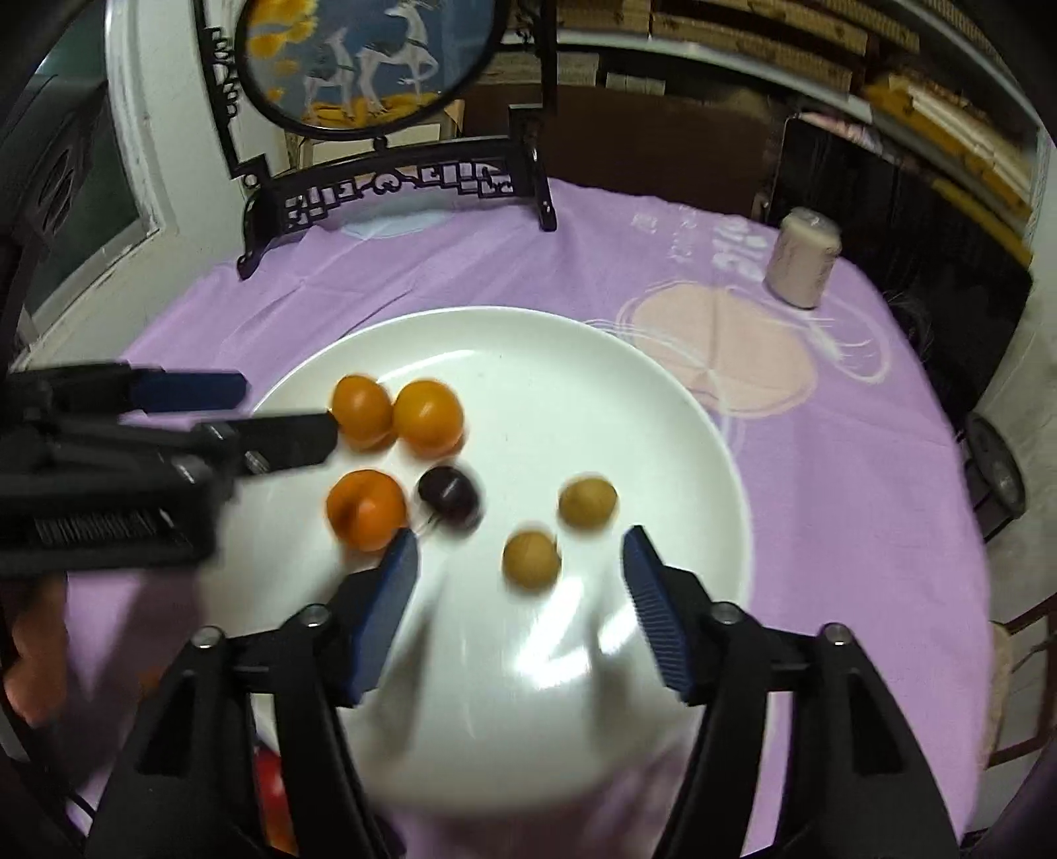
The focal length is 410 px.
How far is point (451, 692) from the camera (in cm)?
13.6
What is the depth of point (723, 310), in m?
0.304
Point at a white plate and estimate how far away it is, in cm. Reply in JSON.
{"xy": [508, 699], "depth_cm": 13.5}
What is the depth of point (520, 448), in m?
0.212
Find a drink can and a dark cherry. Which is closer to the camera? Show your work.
Drink can: at (805, 254), depth ≈ 28.3 cm
Dark cherry: at (449, 493), depth ≈ 16.6 cm
Comparison: 16.6 < 28.3
Answer: dark cherry
